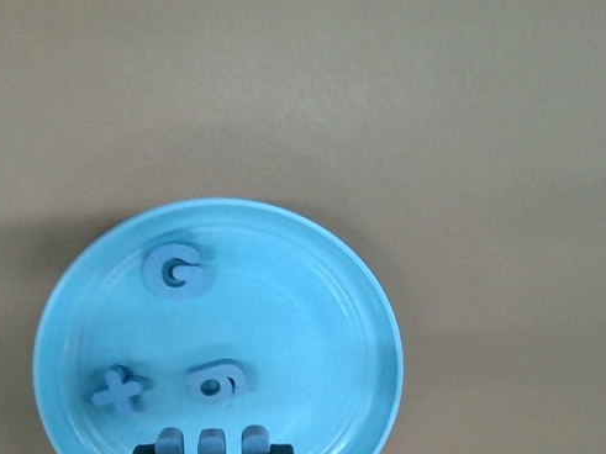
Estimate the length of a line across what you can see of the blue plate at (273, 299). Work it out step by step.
Actual size: about 19.2 cm
Edge pixels: (36, 344), (401, 347)
Size in pixels = sqrt((401 - 36)^2 + (347 - 344)^2) = 365 px
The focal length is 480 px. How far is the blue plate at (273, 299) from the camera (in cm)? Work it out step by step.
Distance from the camera = focal length * actual size / size in pixels = 480 * 19.2 / 365 = 25.2 cm
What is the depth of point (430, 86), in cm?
24.5
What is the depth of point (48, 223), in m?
0.255
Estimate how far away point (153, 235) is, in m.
0.247
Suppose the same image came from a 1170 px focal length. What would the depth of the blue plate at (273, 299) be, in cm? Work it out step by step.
Distance from the camera = focal length * actual size / size in pixels = 1170 * 19.2 / 365 = 61.5 cm
